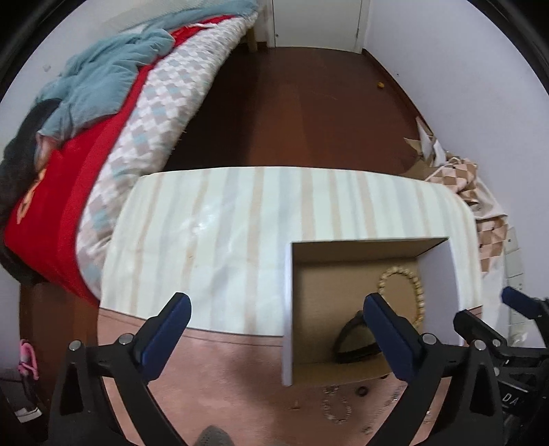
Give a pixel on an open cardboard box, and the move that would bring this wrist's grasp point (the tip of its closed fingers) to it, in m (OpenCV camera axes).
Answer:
[288,309], offset (0.009, 0.024, 0.023)

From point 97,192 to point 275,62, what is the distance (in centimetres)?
168.2

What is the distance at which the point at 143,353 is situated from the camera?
57 millimetres

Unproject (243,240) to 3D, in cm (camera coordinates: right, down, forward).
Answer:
(-3.9, 0.9, 25.1)

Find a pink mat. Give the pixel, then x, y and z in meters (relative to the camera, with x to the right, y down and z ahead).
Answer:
[223, 370], at (-0.059, 0.155, 0.194)

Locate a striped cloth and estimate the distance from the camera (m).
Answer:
[240,219], 0.262 m

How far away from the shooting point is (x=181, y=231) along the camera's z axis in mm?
259

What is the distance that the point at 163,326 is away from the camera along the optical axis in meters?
0.08

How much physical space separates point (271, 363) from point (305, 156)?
82.8 centimetres

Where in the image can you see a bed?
[104,123]

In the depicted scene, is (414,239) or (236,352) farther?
(236,352)

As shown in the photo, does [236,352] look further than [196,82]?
No

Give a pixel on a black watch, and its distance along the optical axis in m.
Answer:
(353, 338), 0.202 m

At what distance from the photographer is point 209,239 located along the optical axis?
25.3 cm

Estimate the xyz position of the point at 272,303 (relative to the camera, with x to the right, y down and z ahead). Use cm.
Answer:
(-0.4, 7.8, 22.3)

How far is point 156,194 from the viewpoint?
11.19 inches

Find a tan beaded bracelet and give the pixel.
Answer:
[415, 283]

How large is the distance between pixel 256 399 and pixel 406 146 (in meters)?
1.21

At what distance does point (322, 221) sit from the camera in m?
0.26

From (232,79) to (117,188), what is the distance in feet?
4.44

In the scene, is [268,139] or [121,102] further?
[268,139]

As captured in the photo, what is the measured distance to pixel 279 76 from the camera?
46.07 inches

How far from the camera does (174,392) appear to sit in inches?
7.08
